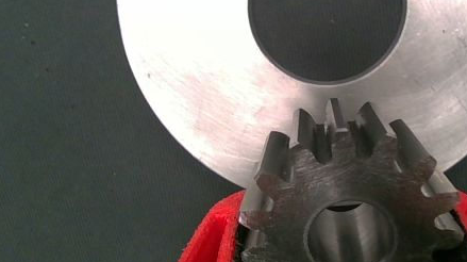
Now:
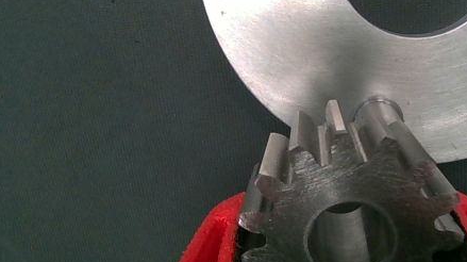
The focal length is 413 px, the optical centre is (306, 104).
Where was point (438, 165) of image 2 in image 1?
hidden
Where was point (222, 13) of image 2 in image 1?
[149, 75]
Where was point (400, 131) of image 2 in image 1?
on the gripper
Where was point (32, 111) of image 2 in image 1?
out of view
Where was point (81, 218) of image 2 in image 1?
out of view
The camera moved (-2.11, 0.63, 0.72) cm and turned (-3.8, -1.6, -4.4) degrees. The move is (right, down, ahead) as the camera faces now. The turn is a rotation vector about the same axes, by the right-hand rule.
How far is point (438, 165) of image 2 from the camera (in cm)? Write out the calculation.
Match in image 1: hidden, so can't triangulate
Depth by eye ≈ 14.5 cm
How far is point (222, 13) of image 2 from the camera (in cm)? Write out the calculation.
Match in image 1: (149, 75)
Lens distortion: small
With the camera's turn undone = (149, 75) rotated by (3.8, 1.6, 4.4) degrees = (165, 36)
Disparity in x = 165 - 222 = -57 px
Pixels from centre = 165 - 306 = -141 px
Depth = (focal length * move right - pixels from centre * move ahead) / disparity = (413 * (-2.11) - (-141) * 0.72) / (-57) = (-871.43 - (-101.52)) / (-57) = -769.91 / (-57) = 13.5 cm
